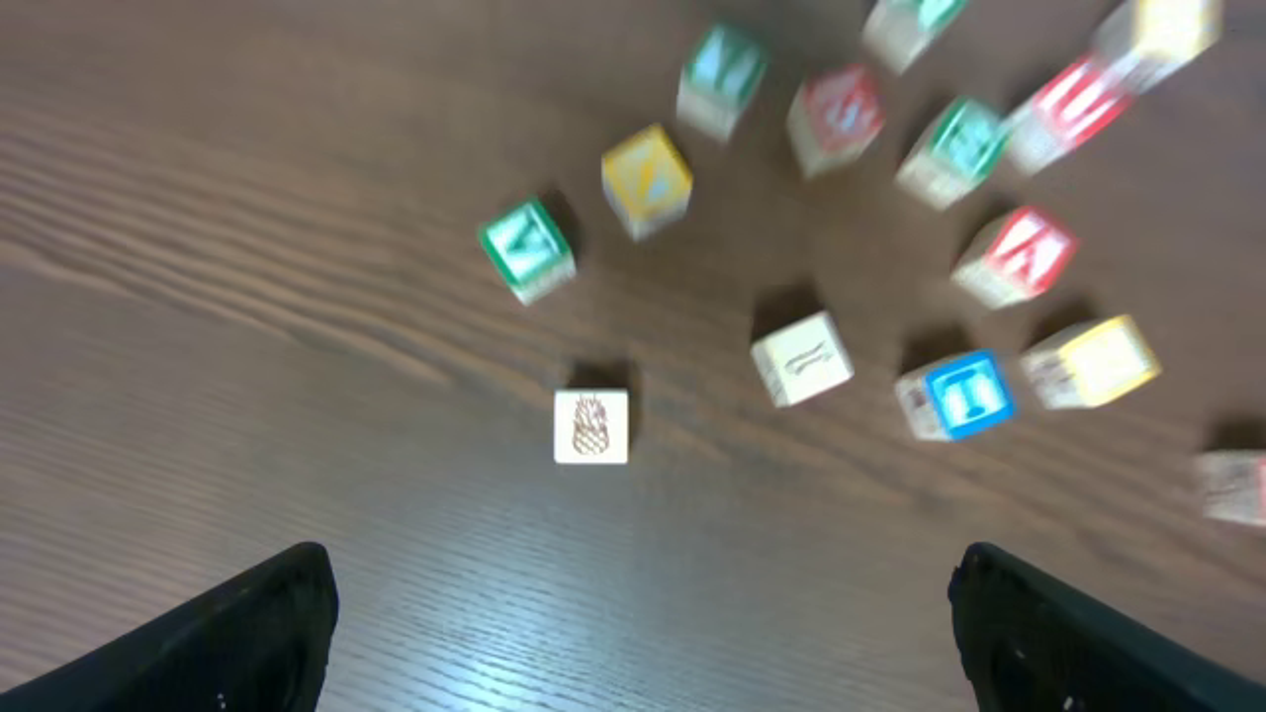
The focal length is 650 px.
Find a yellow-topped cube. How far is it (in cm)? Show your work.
Pixel: (647, 180)
Edge pixels: (612, 202), (684, 160)
Apparent span = √((684 - 612)² + (202 - 160)²) = 83 px
True span ≈ 3.6 cm
Depth = focal length · true span / apparent span = 650 · 3.6 / 83 = 28.2 cm
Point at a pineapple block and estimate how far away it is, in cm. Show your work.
Pixel: (590, 412)
Edge pixels: (554, 427), (628, 427)
Apparent span = 628 - 554 = 74 px
True span ≈ 3.0 cm
Depth = focal length · true span / apparent span = 650 · 3.0 / 74 = 26.4 cm
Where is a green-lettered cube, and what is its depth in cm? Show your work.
Pixel: (525, 244)
Edge pixels: (497, 270), (560, 232)
Apparent span = √((560 - 497)² + (270 - 232)²) = 74 px
True span ≈ 3.1 cm
Depth = focal length · true span / apparent span = 650 · 3.1 / 74 = 27.2 cm
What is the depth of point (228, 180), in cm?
30.7
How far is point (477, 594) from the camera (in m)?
0.290
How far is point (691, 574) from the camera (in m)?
0.293
